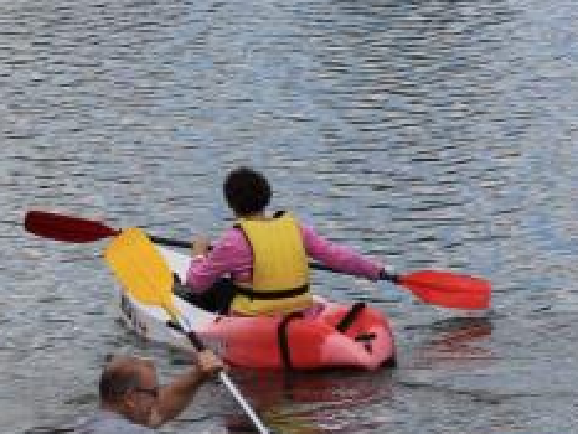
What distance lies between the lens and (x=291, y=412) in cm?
1911

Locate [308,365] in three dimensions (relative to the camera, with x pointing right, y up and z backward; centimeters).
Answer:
(15, -116, -1987)

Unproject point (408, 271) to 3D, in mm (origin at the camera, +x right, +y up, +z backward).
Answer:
(1104, -505, -23662)

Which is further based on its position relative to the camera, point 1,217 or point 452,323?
point 1,217

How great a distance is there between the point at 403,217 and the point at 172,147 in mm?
4890

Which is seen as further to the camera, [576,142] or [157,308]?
[576,142]

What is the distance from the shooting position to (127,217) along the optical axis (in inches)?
1046

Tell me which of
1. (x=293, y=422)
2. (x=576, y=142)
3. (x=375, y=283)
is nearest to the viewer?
(x=293, y=422)

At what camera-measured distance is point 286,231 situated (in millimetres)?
20034

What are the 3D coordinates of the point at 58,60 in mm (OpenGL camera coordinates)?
(-3200, 2166, -35772)

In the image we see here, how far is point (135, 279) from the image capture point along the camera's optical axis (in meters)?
18.3

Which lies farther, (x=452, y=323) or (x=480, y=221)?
(x=480, y=221)

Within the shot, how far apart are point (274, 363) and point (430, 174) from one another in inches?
313

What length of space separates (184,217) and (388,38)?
10481 millimetres

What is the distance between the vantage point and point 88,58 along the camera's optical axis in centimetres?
3588

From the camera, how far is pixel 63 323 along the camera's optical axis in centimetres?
2248

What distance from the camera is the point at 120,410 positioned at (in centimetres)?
1455

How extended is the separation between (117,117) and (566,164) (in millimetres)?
6342

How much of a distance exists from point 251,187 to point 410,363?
1903 mm

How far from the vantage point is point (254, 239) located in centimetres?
2004

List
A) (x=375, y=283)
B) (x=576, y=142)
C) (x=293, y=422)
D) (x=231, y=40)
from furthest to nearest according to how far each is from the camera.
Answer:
(x=231, y=40)
(x=576, y=142)
(x=375, y=283)
(x=293, y=422)

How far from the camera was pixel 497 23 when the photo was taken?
37340 millimetres

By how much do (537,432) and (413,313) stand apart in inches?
161
